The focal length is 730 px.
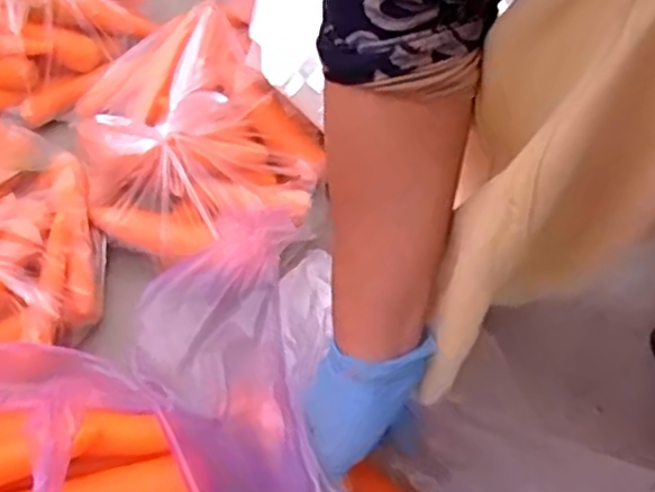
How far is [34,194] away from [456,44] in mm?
393

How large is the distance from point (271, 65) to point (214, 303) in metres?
0.224

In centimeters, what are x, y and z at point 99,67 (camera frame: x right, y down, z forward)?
(-22.6, -17.6, 68.1)

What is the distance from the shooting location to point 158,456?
0.435 meters

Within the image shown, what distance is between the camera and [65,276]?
0.571m

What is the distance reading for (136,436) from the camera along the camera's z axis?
1.402ft

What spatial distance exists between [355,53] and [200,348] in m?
0.234

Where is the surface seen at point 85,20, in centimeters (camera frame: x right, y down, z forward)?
(-23.5, -21.8, 65.9)

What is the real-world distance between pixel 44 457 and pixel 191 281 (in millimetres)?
211

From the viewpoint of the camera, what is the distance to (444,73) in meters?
0.363

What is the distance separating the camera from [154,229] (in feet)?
2.011

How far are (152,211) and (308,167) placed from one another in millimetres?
141

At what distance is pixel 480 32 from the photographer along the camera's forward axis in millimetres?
365

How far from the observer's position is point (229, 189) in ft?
1.979

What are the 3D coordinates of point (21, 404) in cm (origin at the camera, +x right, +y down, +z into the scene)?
(-17.9, 9.3, 41.7)

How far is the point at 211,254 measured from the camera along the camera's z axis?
519 millimetres

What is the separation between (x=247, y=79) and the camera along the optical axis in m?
0.612
